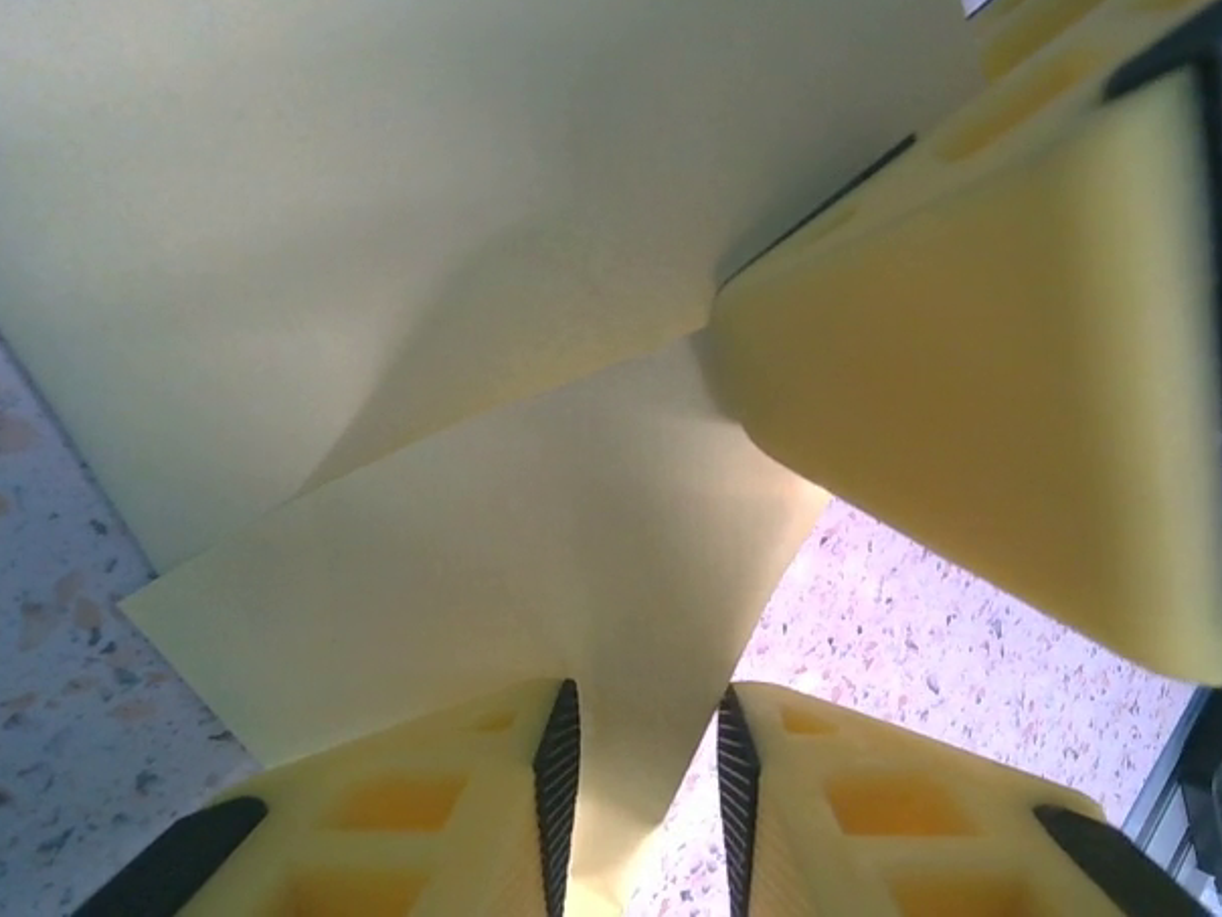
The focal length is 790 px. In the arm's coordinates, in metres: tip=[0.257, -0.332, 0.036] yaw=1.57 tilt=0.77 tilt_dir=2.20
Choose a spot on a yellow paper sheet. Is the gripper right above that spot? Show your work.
Yellow paper sheet: pixel (334, 199)
Spot straight below the gripper: (565, 674)
Gap right in the picture ≈ -0.028 m
Gap up in the picture ≈ 0.061 m
Picture right, in the arm's axes = (cos(yaw), sin(yaw)) = (cos(1.57), sin(1.57)) = (0.001, 1.000)
Picture up, in the arm's axes = (-sin(yaw), cos(yaw)) = (-1.000, 0.001)
Move = gap right × picture right + gap up × picture up = -0.028 × (0.001, 1.000) + 0.061 × (-1.000, 0.001) = (-0.061, -0.028) m
New position = tip + move = (0.257, -0.332) + (-0.061, -0.028) = (0.196, -0.360) m
Distance to move = √((-0.061)² + (-0.028)²) = 0.067 m
Lined up (within 0.02 m)? 0.067 ≥ 0.02, so no
